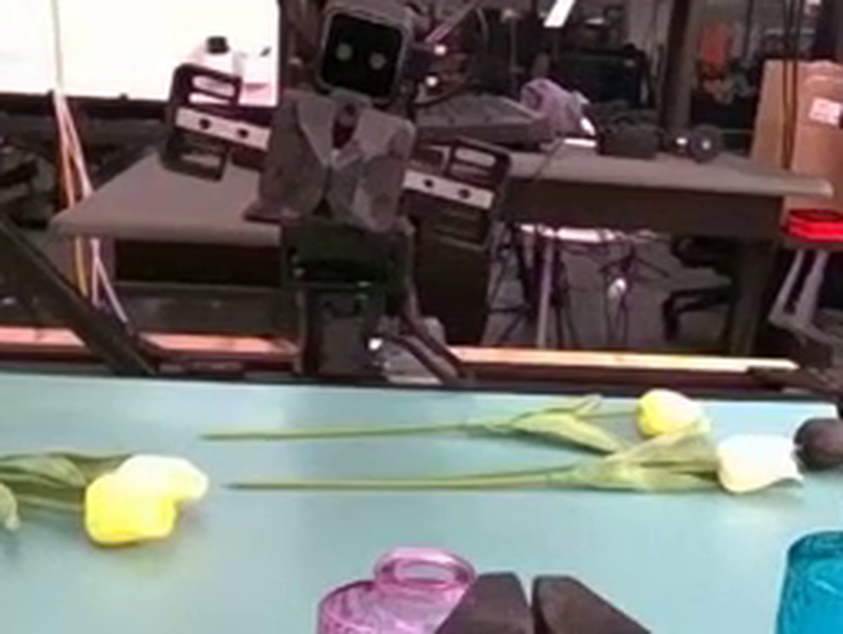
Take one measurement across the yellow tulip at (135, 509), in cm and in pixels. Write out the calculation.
True size ~ 4.4 cm
Edges: (84, 509), (177, 509)
Size in the image = 177 - 84 = 93 px
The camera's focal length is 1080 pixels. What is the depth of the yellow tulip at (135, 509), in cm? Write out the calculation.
Depth = focal length * true size / size in the image = 1080 * 4.4 / 93 = 51.1 cm
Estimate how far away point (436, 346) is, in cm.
80.2
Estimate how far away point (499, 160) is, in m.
0.574
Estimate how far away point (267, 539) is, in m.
0.540
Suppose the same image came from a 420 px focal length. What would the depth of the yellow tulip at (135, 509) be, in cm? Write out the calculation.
Depth = focal length * true size / size in the image = 420 * 4.4 / 93 = 19.9 cm
